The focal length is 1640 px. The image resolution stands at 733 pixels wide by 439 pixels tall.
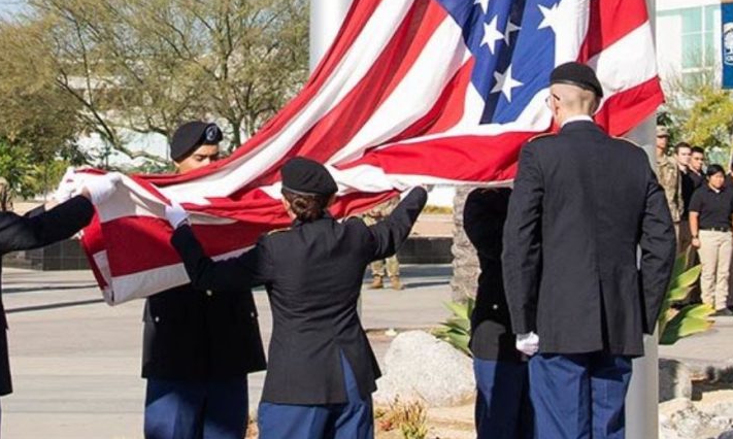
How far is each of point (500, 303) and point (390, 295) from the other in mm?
17451

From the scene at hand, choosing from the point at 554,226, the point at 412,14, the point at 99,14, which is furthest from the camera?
the point at 99,14

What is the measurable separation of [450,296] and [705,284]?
4943 mm

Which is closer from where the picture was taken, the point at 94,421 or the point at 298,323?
the point at 298,323

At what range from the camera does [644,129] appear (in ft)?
24.1

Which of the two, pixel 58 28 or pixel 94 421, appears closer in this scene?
pixel 94 421

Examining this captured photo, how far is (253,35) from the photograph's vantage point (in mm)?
26805

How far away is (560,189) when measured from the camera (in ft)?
20.9

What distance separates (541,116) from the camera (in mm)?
7351

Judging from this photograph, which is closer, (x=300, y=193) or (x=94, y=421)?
(x=300, y=193)

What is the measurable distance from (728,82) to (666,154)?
11.7m

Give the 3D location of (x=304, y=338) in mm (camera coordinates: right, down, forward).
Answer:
(-246, 474, 6536)

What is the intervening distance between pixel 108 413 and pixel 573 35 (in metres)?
6.20

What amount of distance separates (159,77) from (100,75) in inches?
48.4

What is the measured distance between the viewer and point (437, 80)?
24.8 feet

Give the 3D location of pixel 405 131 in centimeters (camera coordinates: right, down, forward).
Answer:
(18, -41, 755)

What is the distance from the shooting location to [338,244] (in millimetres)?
6480

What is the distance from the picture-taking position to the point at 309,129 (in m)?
7.54

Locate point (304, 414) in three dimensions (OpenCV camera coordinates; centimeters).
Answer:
(-25, 78, 657)

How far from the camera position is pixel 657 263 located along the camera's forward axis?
650 centimetres

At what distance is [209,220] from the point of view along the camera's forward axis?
7.23 metres

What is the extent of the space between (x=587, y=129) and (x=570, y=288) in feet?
2.06

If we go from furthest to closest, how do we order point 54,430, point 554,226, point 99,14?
1. point 99,14
2. point 54,430
3. point 554,226
